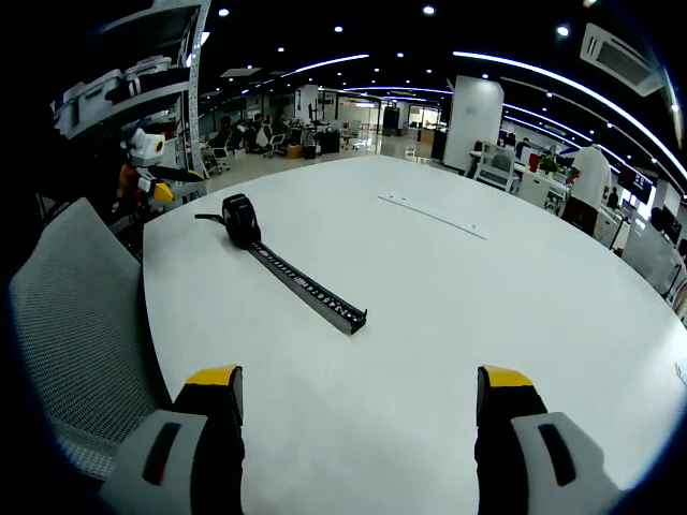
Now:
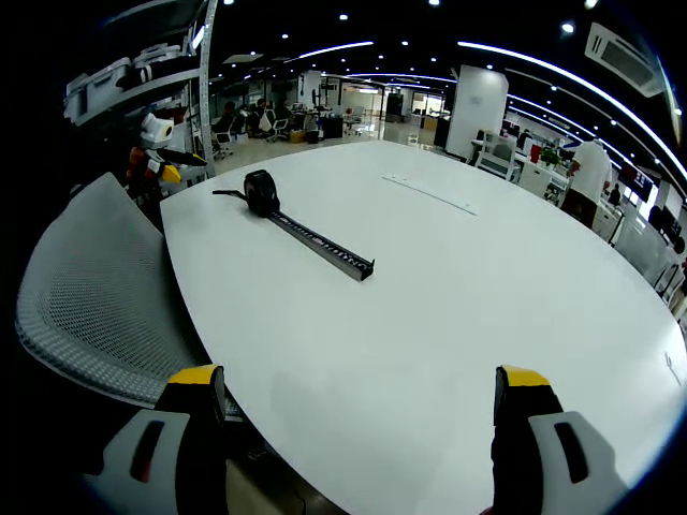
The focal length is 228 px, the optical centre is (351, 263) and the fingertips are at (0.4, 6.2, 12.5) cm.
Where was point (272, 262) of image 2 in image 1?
[248, 307]
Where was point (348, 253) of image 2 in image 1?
[335, 299]
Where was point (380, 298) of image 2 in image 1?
[372, 354]
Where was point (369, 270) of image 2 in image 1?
[361, 322]
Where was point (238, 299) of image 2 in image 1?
[210, 354]
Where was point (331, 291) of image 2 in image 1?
[314, 348]
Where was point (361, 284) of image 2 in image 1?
[351, 339]
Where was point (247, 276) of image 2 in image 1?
[220, 324]
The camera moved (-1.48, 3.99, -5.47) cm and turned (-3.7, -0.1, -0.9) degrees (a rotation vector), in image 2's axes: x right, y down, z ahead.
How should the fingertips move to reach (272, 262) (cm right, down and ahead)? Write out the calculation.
Match in image 1: (248, 307)
Lens distortion: too large to triangulate
Depth: about 33.1 cm
Right of the camera: about -12.0 cm
Down from the camera: about -0.1 cm
From the fingertips = (right, down, depth) - fingertips = (-12.0, -0.1, 33.1) - (0.4, 6.2, 12.5) = (-12.4, -6.3, 20.6) cm
Between the fingers? no
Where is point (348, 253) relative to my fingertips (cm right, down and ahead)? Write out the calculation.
Match in image 1: (335, 299)
Lens distortion: small
With the camera's turn undone = (335, 299) rotated by (3.7, 0.1, 0.9) degrees = (335, 284)
Shift in y = 284 - 253 = 31 px
Pixels from centre = 284 - 263 = 21 px
Depth = (focal length * move down - pixels from centre * move ahead) / shift = (228 * 3.99 - 21 * (-5.47)) / 31 = (909.72 - (-114.87)) / 31 = 1024.59 / 31 = 33.1 cm
Right of the camera = (x - centre x) * depth / focal length = (348 - 351) * 33.1 / 228 = -0.4 cm
Down from the camera = (y - centre y) * depth / focal length = (253 - 263) * 33.1 / 228 = -1.5 cm
From the fingertips = (right, down, depth) - fingertips = (-0.4, -1.5, 33.1) - (0.4, 6.2, 12.5) = (-0.8, -7.7, 20.6) cm
Between the fingers? no
